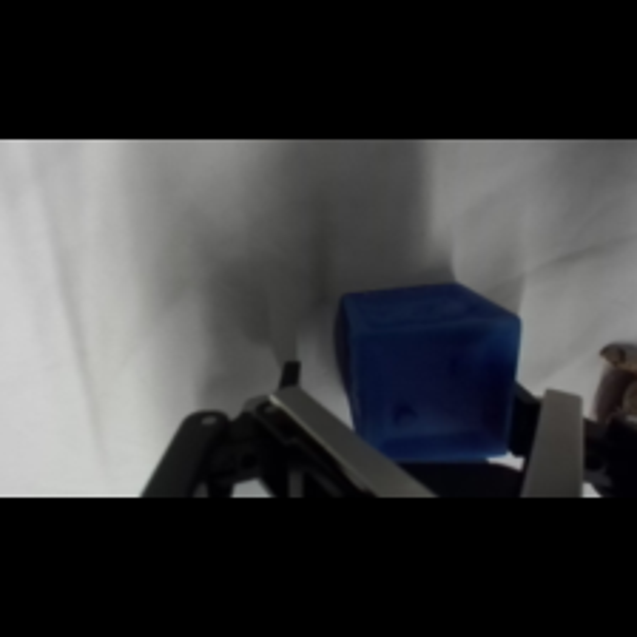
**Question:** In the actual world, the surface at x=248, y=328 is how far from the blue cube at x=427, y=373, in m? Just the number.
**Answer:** 0.082

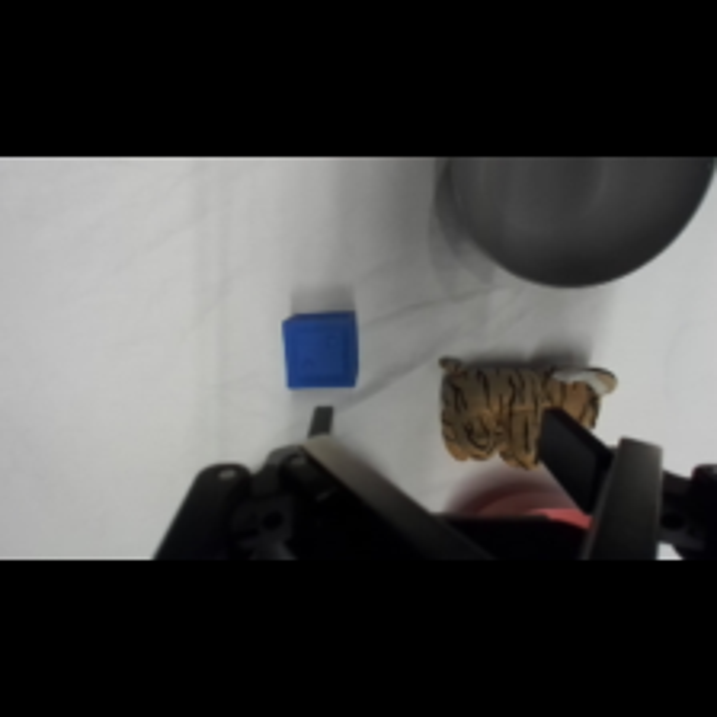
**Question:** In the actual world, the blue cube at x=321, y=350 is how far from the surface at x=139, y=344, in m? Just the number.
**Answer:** 0.182

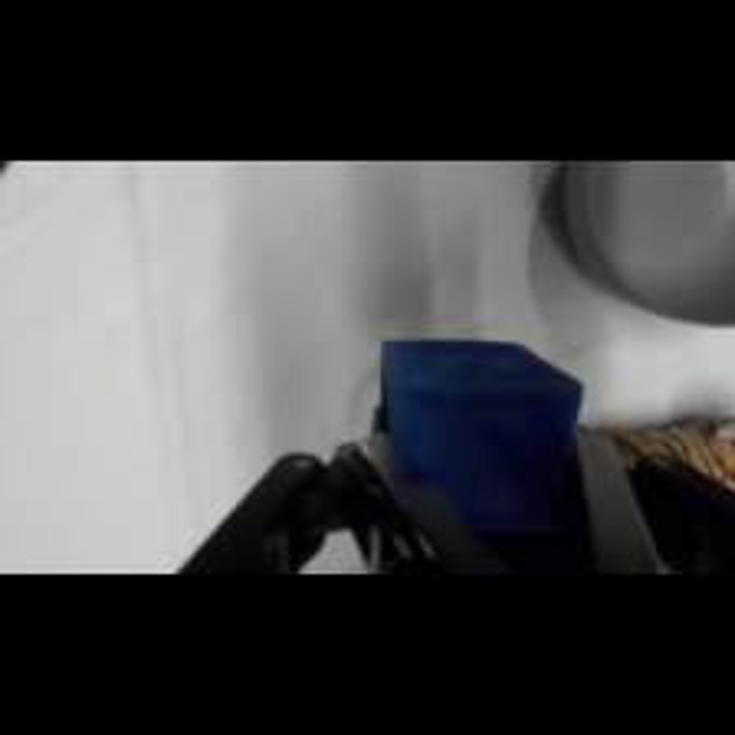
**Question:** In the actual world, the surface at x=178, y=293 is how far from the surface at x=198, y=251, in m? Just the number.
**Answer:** 0.033

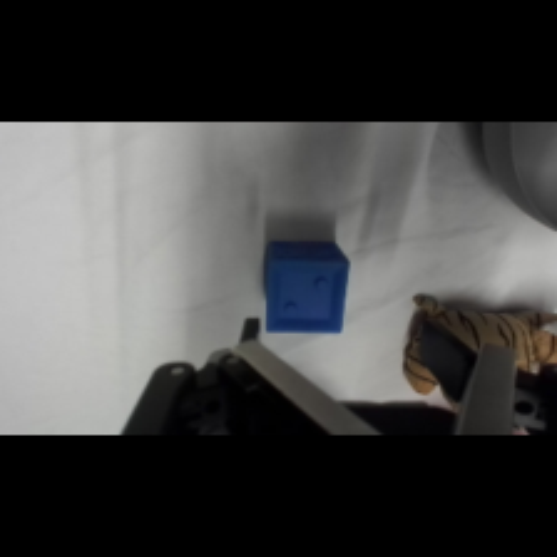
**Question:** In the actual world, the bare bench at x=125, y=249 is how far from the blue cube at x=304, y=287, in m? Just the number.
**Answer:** 0.149

